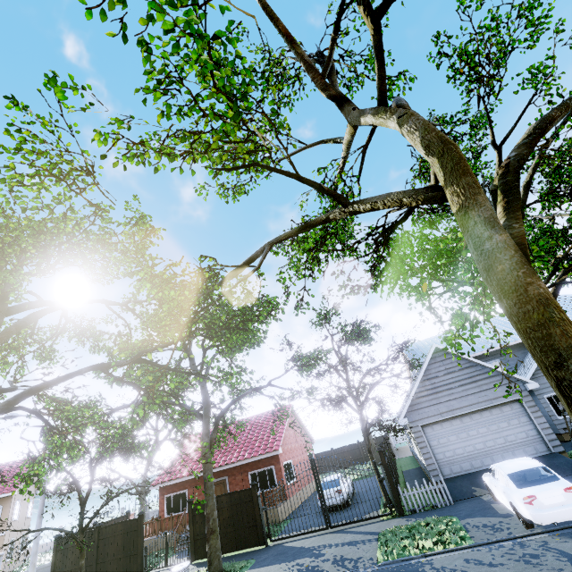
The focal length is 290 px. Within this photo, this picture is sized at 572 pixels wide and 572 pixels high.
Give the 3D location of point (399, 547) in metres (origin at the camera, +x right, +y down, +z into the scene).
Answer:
(3.85, 8.83, 9.66)

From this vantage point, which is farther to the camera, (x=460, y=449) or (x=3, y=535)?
(x=3, y=535)

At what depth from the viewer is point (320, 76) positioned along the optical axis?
6.52 meters

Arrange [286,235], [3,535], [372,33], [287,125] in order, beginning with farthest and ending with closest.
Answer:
[3,535], [286,235], [372,33], [287,125]

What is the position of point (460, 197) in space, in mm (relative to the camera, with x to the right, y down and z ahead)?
(2217, -1128, 3629)

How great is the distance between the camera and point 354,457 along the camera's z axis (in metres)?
33.6

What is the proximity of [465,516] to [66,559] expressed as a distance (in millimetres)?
21196

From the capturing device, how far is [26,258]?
307 inches

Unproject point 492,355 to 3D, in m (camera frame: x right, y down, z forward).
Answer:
(16.04, 5.39, 22.27)

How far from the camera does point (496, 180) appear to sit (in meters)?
4.21

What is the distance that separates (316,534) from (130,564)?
34.0ft

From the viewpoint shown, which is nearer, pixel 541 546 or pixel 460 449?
pixel 541 546

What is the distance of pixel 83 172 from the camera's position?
733 centimetres

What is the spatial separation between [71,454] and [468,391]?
17.8m

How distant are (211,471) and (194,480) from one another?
10170 millimetres

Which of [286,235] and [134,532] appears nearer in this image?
[286,235]

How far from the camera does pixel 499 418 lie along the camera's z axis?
14.4 m

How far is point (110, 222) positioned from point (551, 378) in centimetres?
1044

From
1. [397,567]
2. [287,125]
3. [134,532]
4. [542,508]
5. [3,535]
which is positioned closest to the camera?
[287,125]

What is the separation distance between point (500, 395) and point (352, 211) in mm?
15009

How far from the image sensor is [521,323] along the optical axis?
2936mm

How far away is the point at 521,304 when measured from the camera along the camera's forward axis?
2934 mm

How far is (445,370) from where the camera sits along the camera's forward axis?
15898 mm
